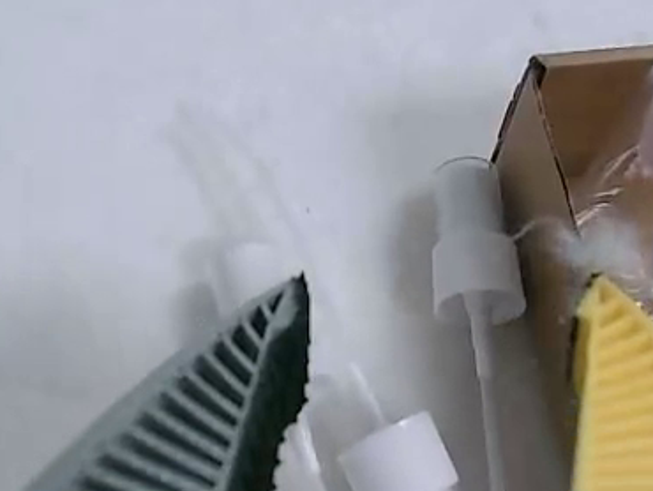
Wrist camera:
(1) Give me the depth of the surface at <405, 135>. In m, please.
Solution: The camera is 0.232 m from the surface at <405, 135>.
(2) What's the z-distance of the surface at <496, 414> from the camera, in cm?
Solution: It's 18.9 cm away.
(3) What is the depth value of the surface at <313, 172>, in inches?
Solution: It's 8.8 in away.
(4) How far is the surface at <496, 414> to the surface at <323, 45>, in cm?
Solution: Just about 12.6 cm.
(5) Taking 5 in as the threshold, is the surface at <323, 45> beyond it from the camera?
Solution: Yes.
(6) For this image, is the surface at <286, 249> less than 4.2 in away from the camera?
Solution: No.
